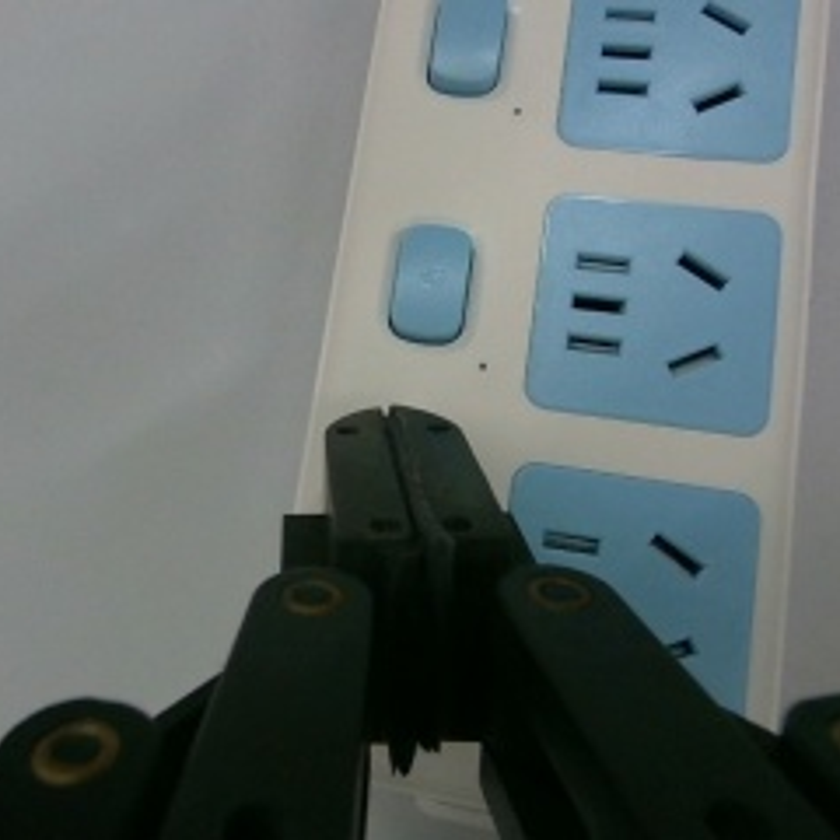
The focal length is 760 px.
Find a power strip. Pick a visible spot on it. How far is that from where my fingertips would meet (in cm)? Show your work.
Where the fingertips would meet: at (394, 463), depth: about 11.2 cm
Power strip: at (568, 295), depth: about 11.4 cm
Forward = object depth - fingertip depth = 11.4 - 11.2 = 0.2 cm
Right of the fingertips: about 2.6 cm
Down from the fingertips: about -2.5 cm
Distance = sqrt(forward^2 + right^2 + down^2) = sqrt(0.2^2 + 2.6^2 + (-2.5)^2) = 3.6 cm
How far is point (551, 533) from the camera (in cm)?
10.9
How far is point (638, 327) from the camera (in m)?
0.112
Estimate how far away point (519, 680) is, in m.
0.067
